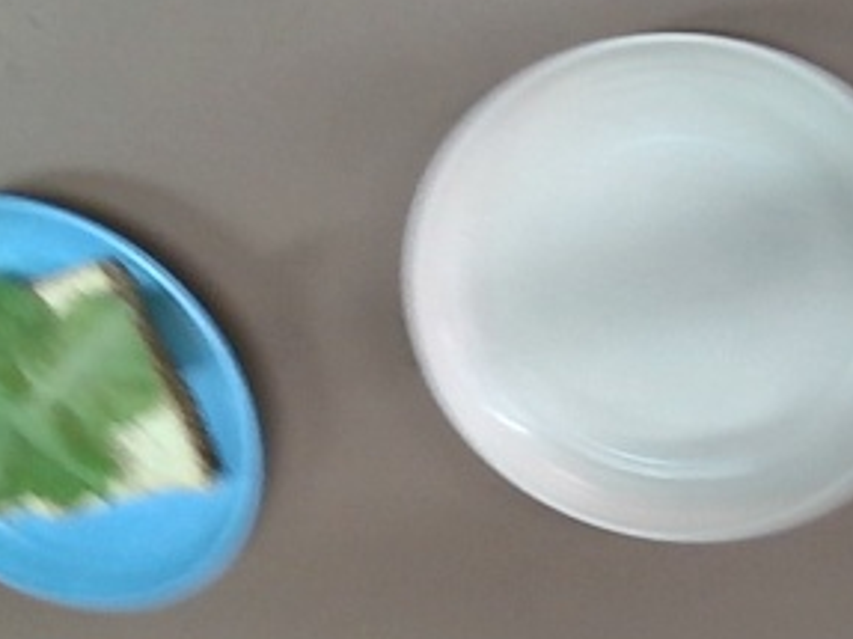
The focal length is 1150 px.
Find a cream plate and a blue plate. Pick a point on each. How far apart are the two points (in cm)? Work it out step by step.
Cream plate: pixel (682, 289), depth: about 43.3 cm
Blue plate: pixel (49, 554), depth: about 53.0 cm
Difference across the image: about 30.5 cm
Depth difference = 53.0 - 43.3 = 9.7 cm
Distance = sqrt(difference across the image^2 + depth difference^2) = sqrt(30.5^2 + 9.7^2) = 32.0 cm
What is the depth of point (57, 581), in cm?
53.4
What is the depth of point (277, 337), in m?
0.479
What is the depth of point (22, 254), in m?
0.474
